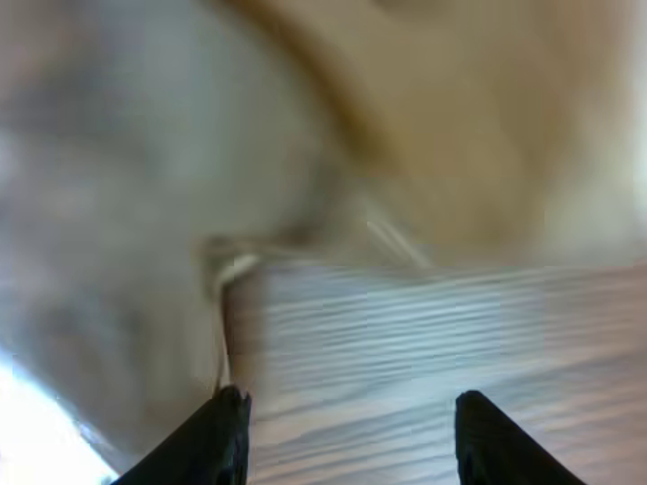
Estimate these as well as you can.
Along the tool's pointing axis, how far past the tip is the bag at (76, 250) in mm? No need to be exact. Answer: In the pointing direction, the distance still to close between the jaws and the bag at (76, 250) is 34 millimetres.
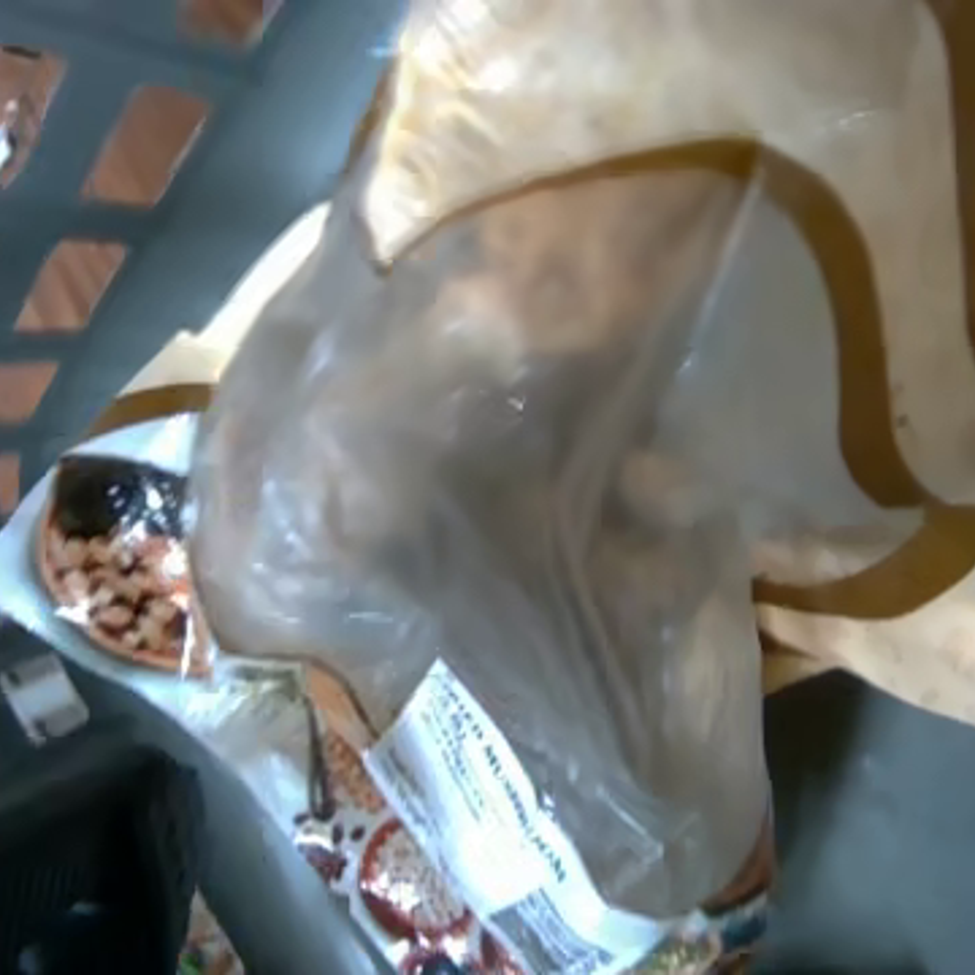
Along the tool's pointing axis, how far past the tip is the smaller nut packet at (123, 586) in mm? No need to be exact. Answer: In the pointing direction, the distance still to close between the jaws and the smaller nut packet at (123, 586) is 58 millimetres.
